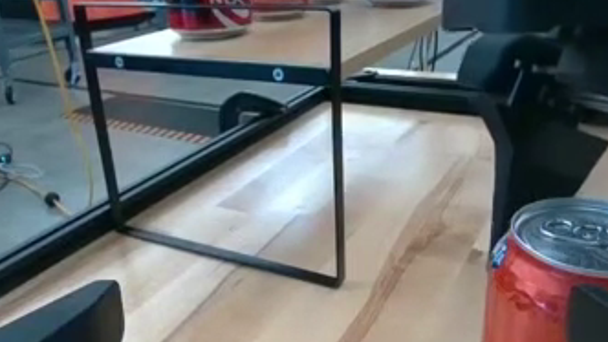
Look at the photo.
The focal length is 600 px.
The spot at pixel (x=249, y=218): less than 100 centimetres from camera? (Y/N)
Answer:
Y
what is distance of the spot at pixel (x=24, y=145) to the camera
Answer:
About 331.0 centimetres
Estimate the camera's range to the spot at pixel (x=240, y=119).
Answer:
About 69.8 centimetres
What is the depth value of the spot at pixel (x=295, y=284)?
Answer:
About 40.7 centimetres
Compute the depth of the spot at pixel (x=389, y=8) in camera coordinates.
Answer:
About 56.0 centimetres
